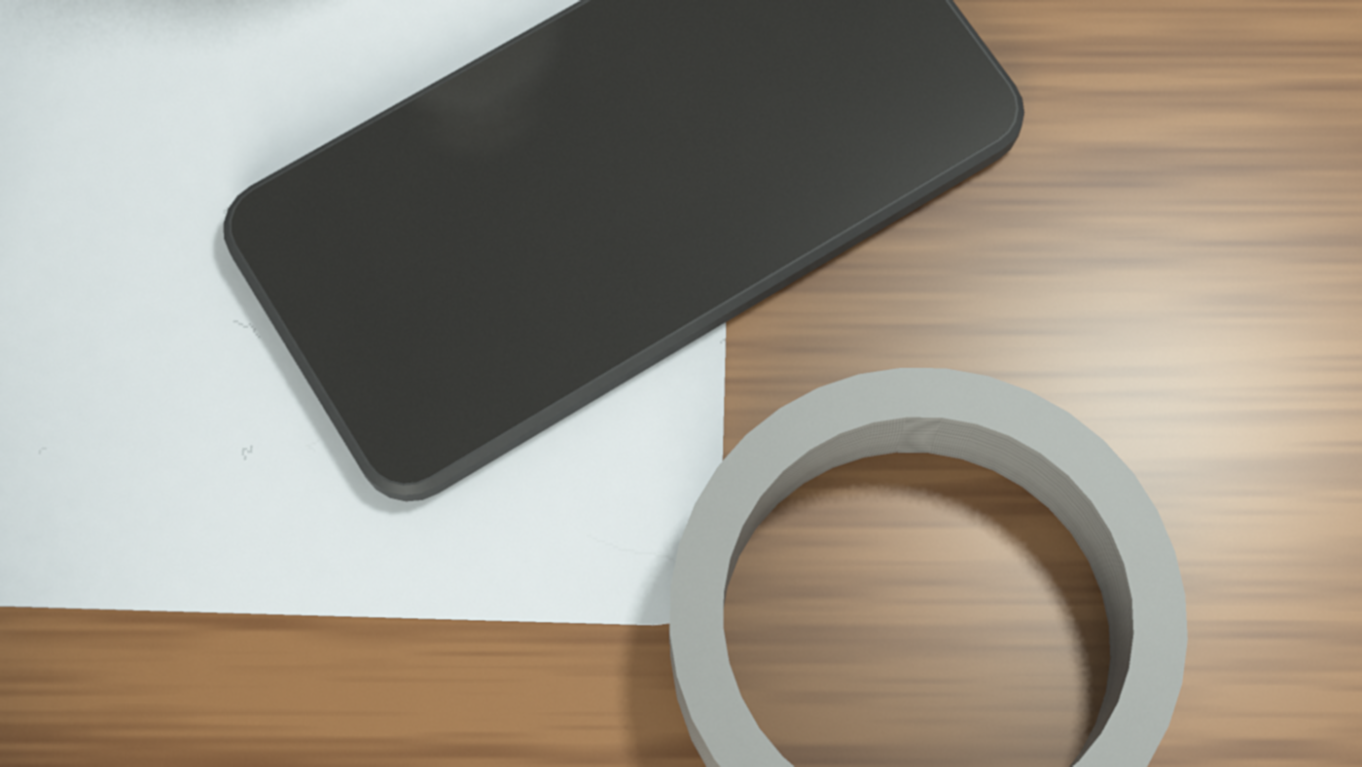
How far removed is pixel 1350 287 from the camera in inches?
18.27

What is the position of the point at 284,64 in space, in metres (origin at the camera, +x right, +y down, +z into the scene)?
(-0.084, -0.068, 0.479)

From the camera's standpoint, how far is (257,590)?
44.4cm

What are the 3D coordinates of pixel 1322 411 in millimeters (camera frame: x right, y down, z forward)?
(129, 6, 456)

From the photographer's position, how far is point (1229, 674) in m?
0.44

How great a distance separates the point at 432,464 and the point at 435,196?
57 mm

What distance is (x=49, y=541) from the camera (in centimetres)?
44.7

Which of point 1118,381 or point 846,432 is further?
point 1118,381

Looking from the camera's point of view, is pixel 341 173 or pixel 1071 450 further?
pixel 341 173

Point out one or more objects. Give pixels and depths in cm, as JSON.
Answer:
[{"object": "phone", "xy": [599, 207], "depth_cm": 46.0}]

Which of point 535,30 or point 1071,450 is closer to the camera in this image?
point 1071,450

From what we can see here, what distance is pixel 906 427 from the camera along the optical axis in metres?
0.44

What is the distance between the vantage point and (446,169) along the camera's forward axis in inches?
18.23

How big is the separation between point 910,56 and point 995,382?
79mm

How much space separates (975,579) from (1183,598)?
4.4cm

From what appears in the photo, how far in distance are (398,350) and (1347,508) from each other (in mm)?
192

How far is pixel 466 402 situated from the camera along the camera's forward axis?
0.45 meters

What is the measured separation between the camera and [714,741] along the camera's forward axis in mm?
411
